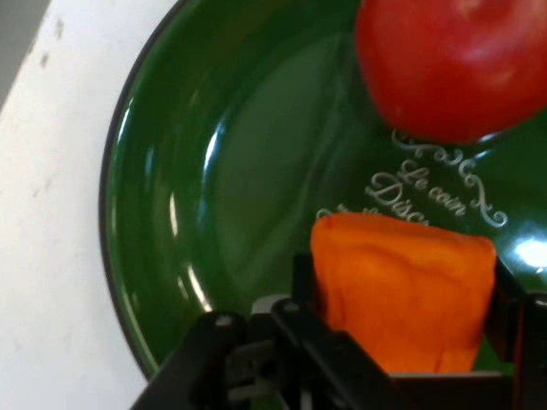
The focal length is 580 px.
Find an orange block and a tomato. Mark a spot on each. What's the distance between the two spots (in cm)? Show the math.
Orange block: at (403, 300), depth ≈ 15.3 cm
Tomato: at (470, 37), depth ≈ 16.8 cm
Gap in the image plane ≈ 7.6 cm
Depth gap = 16.8 - 15.3 = 1.5 cm
Total distance = √(gap in the image plane² + depth gap²) = √(7.6² + 1.5²) = 7.7 cm
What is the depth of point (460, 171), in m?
0.224
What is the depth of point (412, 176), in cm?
22.8
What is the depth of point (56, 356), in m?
0.258
